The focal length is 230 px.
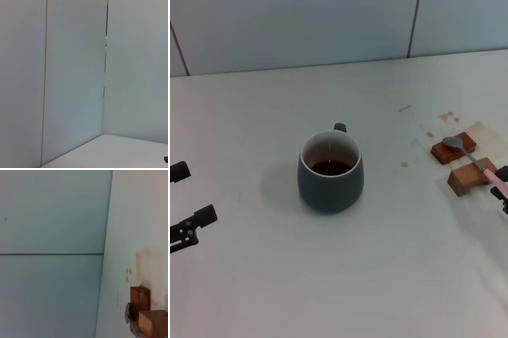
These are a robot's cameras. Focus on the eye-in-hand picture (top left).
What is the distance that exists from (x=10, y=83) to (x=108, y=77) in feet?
1.75

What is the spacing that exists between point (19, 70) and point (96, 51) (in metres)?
0.42

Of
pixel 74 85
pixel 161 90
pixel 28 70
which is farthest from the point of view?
pixel 161 90

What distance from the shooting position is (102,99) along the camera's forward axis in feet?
3.23

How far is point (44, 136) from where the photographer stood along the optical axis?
64.1 centimetres

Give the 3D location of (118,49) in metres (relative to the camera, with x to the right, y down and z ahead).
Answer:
(0.146, -0.145, 0.964)

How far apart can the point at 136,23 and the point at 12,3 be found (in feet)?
1.85

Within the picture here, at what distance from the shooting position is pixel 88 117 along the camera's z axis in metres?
0.87

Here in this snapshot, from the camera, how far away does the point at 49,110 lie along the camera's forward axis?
657 millimetres

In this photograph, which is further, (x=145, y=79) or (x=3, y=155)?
(x=145, y=79)

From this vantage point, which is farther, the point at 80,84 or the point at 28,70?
the point at 80,84

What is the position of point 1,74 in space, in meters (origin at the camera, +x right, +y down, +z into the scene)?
(-0.173, -0.020, 0.499)

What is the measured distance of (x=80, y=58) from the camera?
788 millimetres

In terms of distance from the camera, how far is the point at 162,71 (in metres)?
0.90

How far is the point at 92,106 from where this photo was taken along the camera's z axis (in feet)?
2.94

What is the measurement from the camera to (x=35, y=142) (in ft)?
2.00

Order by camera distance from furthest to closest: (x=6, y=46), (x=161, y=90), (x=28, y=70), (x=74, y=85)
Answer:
(x=161, y=90)
(x=74, y=85)
(x=28, y=70)
(x=6, y=46)

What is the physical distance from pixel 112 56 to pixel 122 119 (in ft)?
0.89

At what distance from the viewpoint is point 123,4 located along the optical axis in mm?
955

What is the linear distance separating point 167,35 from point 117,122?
407mm

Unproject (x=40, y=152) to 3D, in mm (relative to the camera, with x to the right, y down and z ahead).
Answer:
(-117, 183, 630)

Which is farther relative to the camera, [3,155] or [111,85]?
[111,85]

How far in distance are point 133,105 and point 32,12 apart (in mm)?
567
